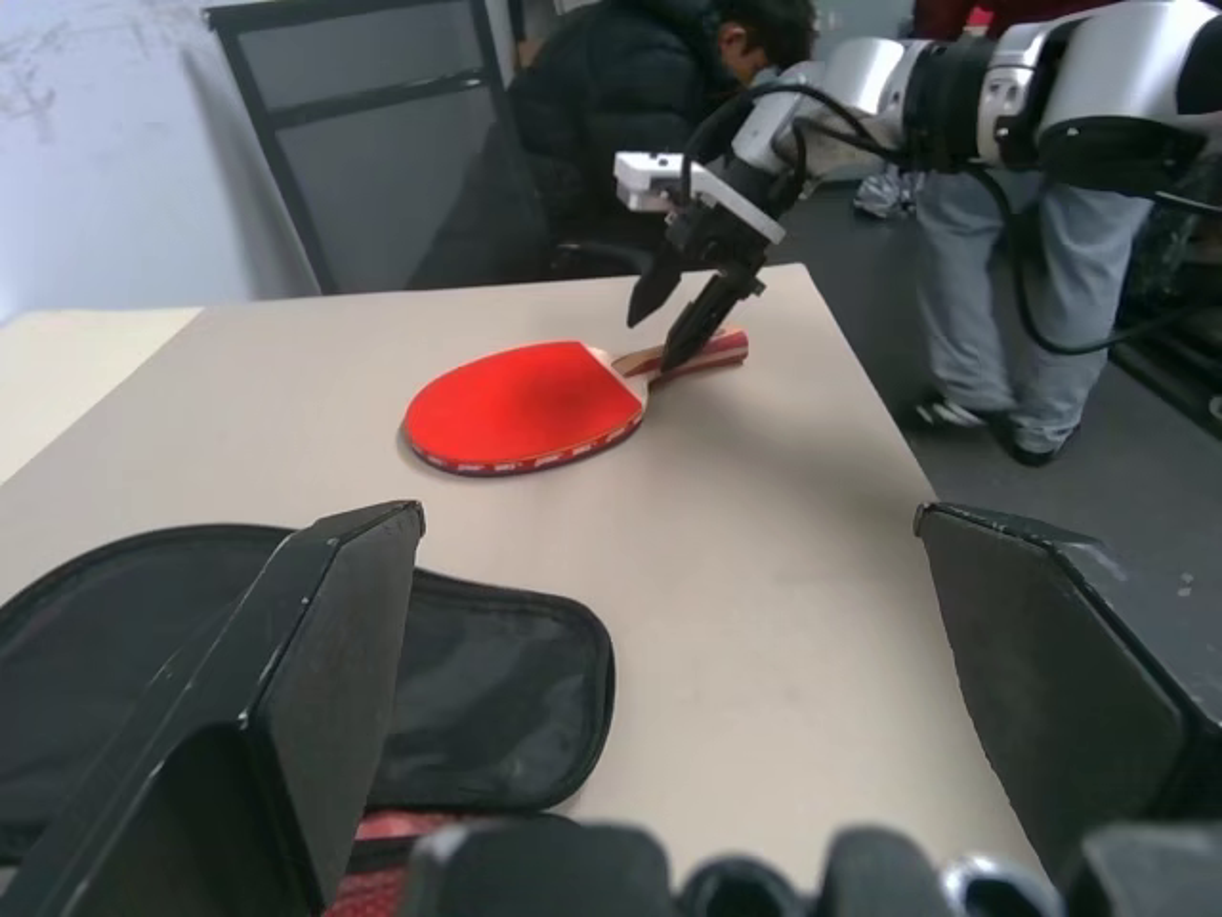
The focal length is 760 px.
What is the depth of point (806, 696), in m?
0.303
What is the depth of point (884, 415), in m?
0.461
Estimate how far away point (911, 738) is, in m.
0.284
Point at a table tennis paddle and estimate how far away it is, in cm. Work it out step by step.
Position in the image: (541, 405)
Edges: (405, 440), (746, 354)
Size in pixels = sqrt((746 - 405)^2 + (440 - 354)^2) = 352 px
Real size ≈ 23.6 cm
Distance = focal length * real size / size in pixels = 760 * 23.6 / 352 = 51.0 cm
